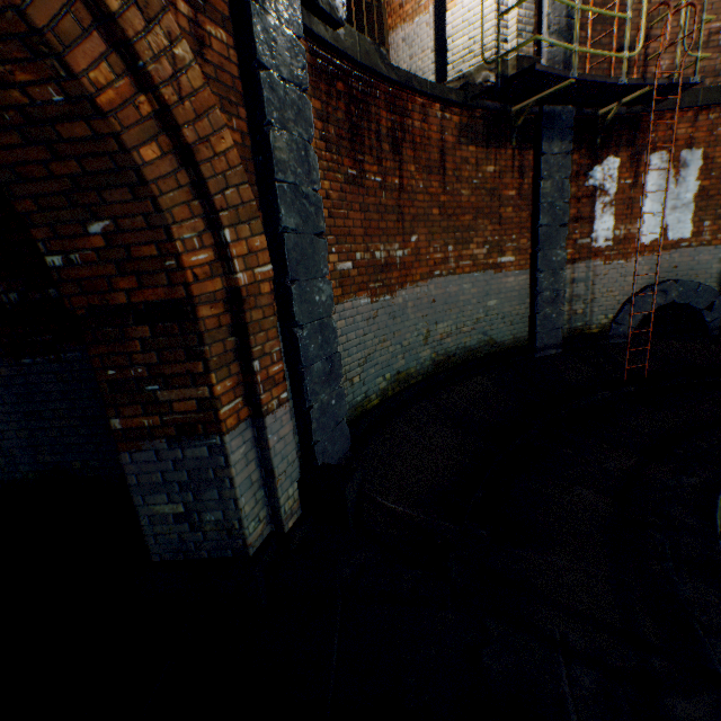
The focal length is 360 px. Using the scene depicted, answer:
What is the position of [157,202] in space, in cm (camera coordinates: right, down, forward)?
(-118, -92, 209)

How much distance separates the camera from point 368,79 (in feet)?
13.7

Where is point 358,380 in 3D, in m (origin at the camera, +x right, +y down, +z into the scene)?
(-0.02, 0.25, 4.53)

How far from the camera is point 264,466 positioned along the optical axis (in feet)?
9.88

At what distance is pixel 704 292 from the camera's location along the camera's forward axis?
713cm

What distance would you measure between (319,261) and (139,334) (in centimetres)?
165

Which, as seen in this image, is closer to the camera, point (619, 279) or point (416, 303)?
point (416, 303)

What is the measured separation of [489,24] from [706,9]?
4.00 m

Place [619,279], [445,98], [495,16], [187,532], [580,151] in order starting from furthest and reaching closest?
[619,279]
[580,151]
[495,16]
[445,98]
[187,532]

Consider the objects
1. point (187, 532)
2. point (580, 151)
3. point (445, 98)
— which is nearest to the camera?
point (187, 532)

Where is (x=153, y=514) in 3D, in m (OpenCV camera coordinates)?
(-1.64, 1.22, 2.85)

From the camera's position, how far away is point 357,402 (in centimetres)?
455

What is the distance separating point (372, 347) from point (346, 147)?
234 centimetres

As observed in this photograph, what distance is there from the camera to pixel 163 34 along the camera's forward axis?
1920mm

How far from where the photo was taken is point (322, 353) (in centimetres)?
351

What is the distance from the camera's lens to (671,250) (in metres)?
7.16

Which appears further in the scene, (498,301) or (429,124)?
(498,301)

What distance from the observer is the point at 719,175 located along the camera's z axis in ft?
22.1

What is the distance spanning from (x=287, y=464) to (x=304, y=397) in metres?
0.61

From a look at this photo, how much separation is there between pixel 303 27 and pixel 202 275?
263 centimetres

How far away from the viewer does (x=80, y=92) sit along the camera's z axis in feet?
5.61

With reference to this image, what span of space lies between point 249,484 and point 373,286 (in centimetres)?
281

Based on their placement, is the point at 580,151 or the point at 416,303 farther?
the point at 580,151
